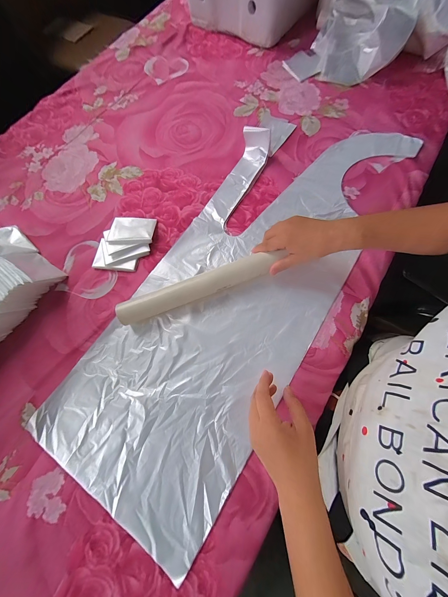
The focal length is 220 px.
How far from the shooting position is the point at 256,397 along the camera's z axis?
27.8cm

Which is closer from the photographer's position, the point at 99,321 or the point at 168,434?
the point at 168,434

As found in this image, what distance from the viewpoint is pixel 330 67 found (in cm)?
52.5

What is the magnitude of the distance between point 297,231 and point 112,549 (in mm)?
503

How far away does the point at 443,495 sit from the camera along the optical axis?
164 millimetres

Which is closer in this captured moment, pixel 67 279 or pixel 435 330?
pixel 435 330

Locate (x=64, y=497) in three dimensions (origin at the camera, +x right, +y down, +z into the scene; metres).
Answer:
(-0.226, 0.282, 0.319)

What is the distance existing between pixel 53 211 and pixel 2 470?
18.32 inches

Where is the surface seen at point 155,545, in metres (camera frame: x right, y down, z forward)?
(-0.091, 0.327, 0.296)

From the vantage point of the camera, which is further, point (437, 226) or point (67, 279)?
point (67, 279)

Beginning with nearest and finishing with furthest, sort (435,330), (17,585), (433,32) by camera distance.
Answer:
(435,330)
(17,585)
(433,32)

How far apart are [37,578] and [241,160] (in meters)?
0.748

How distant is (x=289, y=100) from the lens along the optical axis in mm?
539

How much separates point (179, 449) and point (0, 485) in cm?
26.4

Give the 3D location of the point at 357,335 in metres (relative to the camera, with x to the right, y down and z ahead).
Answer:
(0.225, 0.063, 0.371)

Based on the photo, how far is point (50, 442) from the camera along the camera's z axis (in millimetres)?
341

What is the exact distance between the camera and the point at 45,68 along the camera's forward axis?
91.1cm

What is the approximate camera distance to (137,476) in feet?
1.056

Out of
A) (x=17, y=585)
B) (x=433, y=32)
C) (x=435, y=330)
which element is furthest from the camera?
(x=433, y=32)

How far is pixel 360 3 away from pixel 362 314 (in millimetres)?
735

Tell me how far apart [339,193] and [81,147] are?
603 millimetres

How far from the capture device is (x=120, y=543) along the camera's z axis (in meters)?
0.298

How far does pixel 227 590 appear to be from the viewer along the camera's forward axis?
0.939ft
